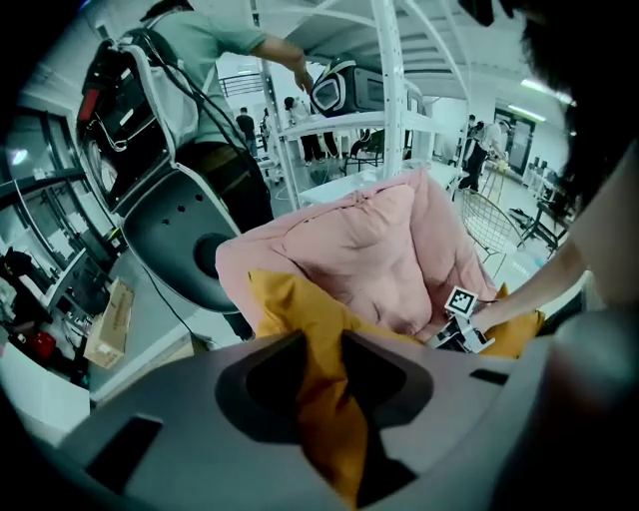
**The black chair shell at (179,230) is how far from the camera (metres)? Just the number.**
0.311

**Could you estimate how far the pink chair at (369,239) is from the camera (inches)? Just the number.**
12.8

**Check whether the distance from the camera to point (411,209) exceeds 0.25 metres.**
yes

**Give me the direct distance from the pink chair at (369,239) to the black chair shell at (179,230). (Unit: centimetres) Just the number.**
48.4

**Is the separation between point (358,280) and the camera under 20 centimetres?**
no

